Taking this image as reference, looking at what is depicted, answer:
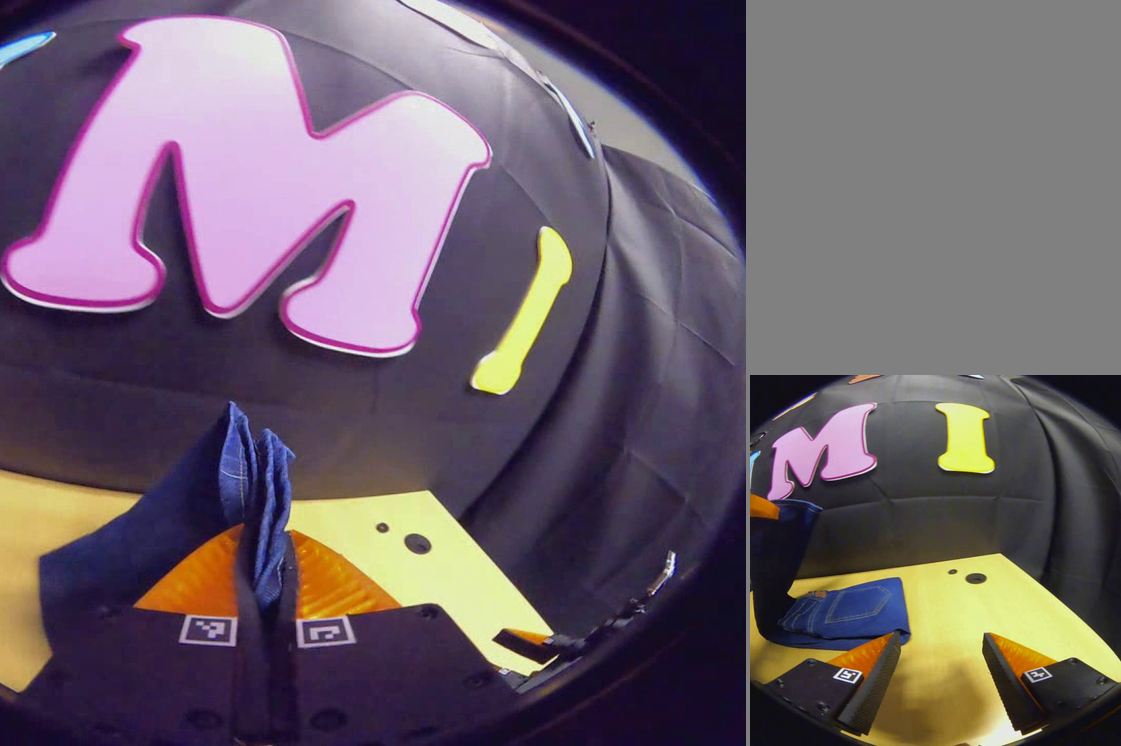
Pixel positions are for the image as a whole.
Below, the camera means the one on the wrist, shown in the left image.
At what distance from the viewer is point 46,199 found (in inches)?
3.60

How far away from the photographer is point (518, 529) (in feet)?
2.157

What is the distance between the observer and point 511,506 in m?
0.678

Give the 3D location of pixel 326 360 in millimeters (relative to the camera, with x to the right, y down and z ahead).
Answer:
(-38, -12, 274)

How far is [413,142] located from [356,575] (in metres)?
0.306

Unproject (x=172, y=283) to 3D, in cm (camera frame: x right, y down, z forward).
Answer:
(-12.1, -6.6, 17.1)

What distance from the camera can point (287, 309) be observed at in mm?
219

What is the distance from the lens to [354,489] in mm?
475

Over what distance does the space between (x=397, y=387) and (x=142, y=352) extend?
244 millimetres

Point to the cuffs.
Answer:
(249,476)

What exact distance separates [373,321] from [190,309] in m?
0.140

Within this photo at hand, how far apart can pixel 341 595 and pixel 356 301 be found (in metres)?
0.214

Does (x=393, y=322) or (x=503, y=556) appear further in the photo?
(x=503, y=556)

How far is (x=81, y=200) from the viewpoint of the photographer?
0.106 metres

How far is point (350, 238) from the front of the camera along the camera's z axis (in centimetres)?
21.3

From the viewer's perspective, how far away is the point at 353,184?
0.194m

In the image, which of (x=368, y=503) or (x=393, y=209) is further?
(x=368, y=503)

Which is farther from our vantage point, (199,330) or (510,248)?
(510,248)
